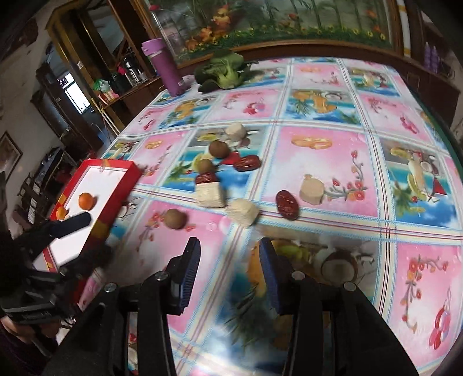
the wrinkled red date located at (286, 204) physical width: 0.7 inches
